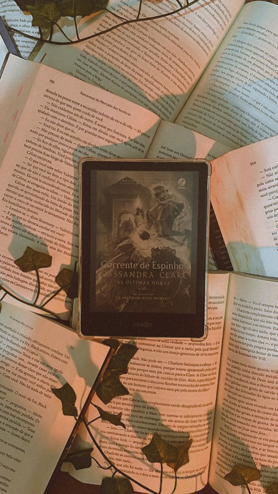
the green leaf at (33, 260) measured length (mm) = 37
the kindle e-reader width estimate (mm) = 124
